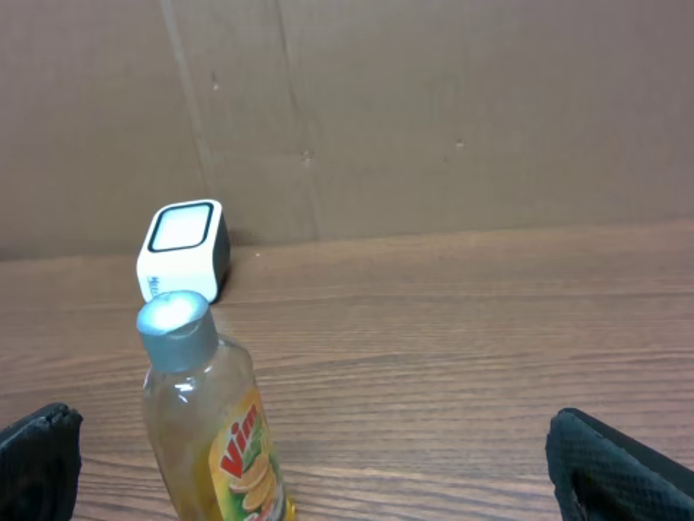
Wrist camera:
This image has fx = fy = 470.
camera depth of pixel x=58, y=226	734 mm
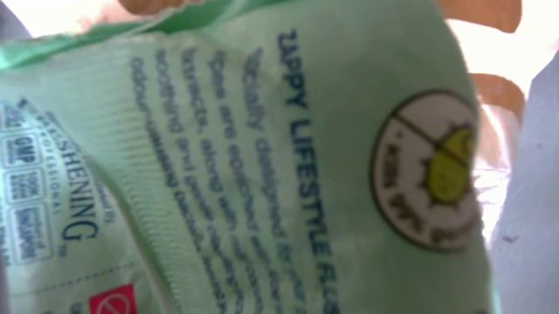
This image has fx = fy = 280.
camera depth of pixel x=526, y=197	88 mm
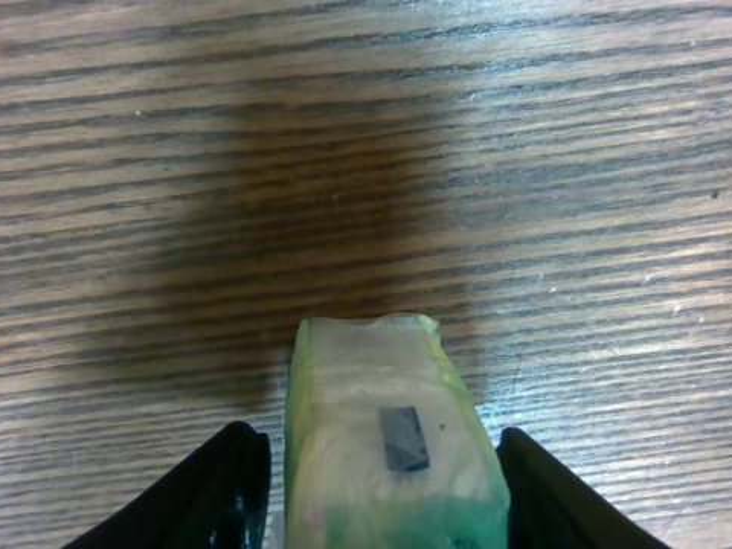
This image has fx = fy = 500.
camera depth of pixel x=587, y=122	88 mm
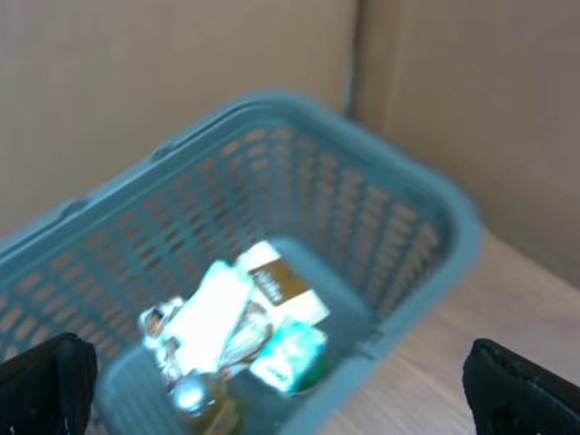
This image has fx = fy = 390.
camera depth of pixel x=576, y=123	484 mm
